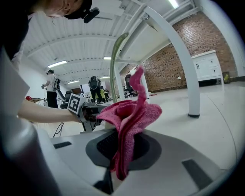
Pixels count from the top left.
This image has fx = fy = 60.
In this image, the depth of pixel <165, 89> is roughly 2.0 m.
A straight line from pixel <85, 81> to pixel <132, 44> would be 6.7 m long.
Comparing pixel <174, 114> with pixel <151, 91>, the object at greater depth is pixel <151, 91>.
